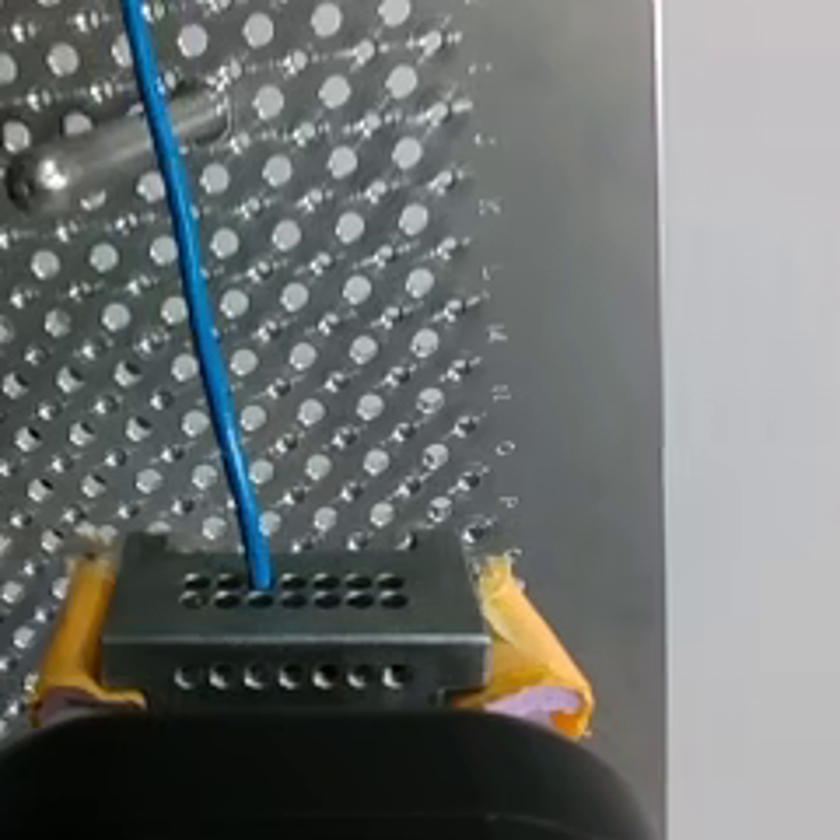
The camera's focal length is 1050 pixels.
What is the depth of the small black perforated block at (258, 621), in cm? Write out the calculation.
Physical size ≈ 4.0 cm
Opposite edges: (106, 623), (480, 619)
Size in the image = √((480 − 106)² + (623 − 619)²) = 374 px
Depth = focal length × physical size ÷ size in the image = 1050 × 4.0 ÷ 374 = 11.2 cm
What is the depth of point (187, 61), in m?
0.316
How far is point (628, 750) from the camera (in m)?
0.387
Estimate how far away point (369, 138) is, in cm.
31.8
